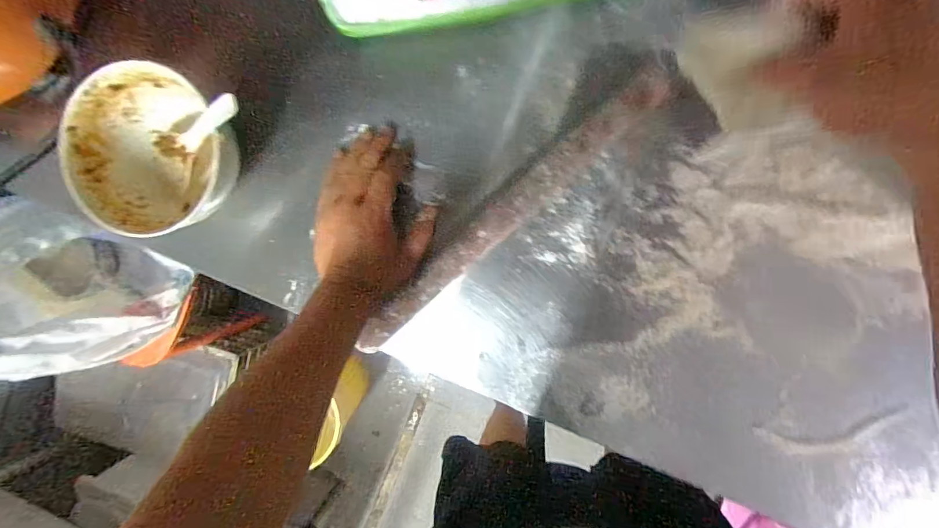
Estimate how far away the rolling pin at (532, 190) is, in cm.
43.9
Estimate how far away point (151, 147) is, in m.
0.403
